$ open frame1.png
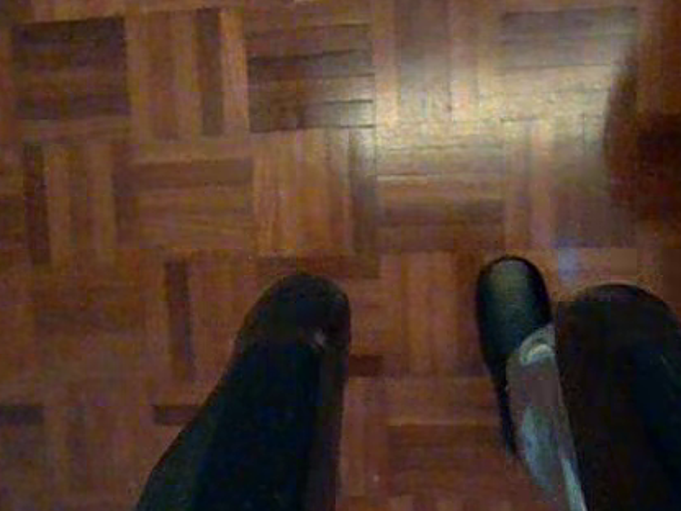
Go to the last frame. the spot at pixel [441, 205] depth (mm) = 645
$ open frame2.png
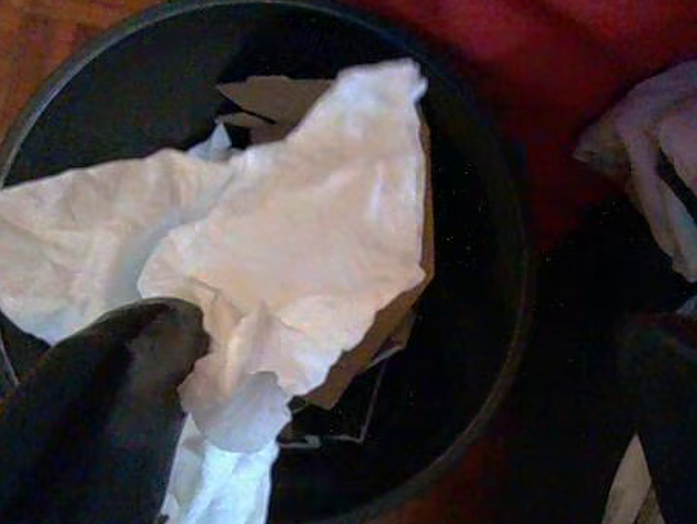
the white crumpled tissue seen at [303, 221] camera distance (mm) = 109
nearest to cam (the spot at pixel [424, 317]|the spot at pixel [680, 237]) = spot at pixel [680, 237]
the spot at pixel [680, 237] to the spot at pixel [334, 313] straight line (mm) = 326
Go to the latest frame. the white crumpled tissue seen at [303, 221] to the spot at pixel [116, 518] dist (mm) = 56
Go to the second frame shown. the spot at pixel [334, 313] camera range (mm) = 104
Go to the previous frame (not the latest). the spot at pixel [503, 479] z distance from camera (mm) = 656
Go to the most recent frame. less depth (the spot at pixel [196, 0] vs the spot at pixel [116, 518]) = spot at pixel [116, 518]
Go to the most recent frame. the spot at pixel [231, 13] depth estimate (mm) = 349
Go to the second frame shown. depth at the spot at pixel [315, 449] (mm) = 415
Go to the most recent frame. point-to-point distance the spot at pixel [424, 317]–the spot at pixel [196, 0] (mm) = 245
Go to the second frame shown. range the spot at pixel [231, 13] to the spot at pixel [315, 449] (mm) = 277
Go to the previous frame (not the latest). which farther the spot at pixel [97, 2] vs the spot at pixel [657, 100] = spot at pixel [97, 2]
